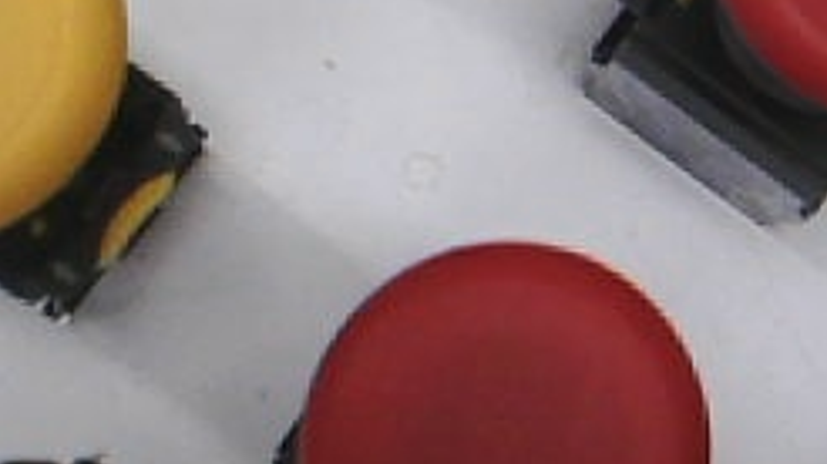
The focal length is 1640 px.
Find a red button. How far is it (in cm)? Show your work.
Position in the image: (499, 445)
Edges: (297, 452), (707, 452)
Apparent size = 707 - 297 = 410 px
Physical size ≈ 3.8 cm
Depth = focal length * physical size / apparent size = 1640 * 3.8 / 410 = 15.2 cm
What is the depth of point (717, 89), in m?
0.201
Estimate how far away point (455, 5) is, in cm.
23.5
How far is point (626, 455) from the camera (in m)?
0.154
